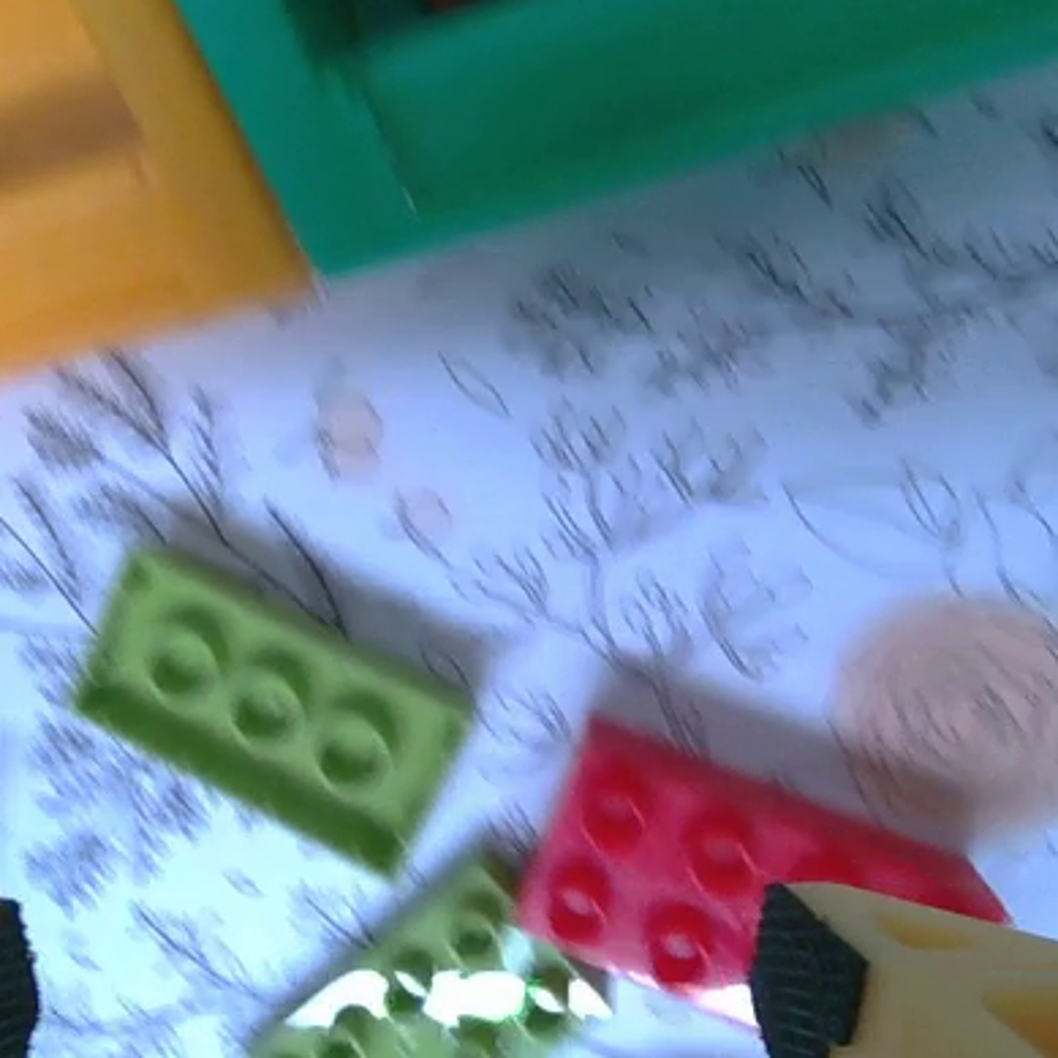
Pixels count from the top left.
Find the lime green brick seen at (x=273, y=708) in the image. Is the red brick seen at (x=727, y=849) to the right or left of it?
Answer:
right
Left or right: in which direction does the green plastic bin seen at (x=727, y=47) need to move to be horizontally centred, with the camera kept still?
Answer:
left
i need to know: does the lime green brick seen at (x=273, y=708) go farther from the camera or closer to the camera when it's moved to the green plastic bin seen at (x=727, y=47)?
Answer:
closer
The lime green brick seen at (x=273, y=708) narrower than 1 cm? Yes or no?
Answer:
no
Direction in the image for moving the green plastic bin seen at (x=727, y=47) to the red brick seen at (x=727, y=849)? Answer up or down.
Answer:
down
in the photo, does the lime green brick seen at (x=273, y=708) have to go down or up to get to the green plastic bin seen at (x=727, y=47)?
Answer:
up
